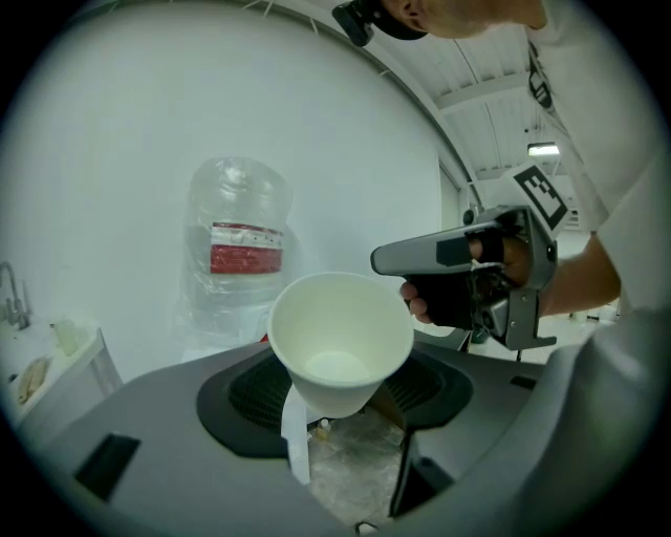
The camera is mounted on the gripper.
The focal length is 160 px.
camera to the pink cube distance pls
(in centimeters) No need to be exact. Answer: Not visible
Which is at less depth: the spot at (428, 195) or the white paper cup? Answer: The white paper cup
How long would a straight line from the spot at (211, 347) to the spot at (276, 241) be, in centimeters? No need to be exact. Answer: 30 cm
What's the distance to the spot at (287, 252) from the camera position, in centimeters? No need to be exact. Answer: 58 cm
